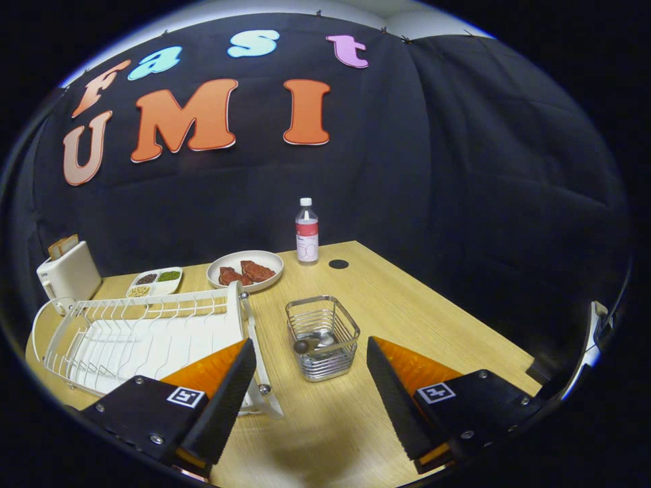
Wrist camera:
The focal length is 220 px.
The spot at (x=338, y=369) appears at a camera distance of 224 mm.
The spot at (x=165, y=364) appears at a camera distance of 219 mm.
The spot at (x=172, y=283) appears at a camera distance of 439 mm.
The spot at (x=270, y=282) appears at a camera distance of 461 mm.
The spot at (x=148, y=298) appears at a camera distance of 277 mm.
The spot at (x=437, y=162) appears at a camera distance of 728 mm.
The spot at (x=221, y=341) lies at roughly 287 mm from the camera.
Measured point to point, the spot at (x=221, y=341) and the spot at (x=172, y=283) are 268 mm apart.
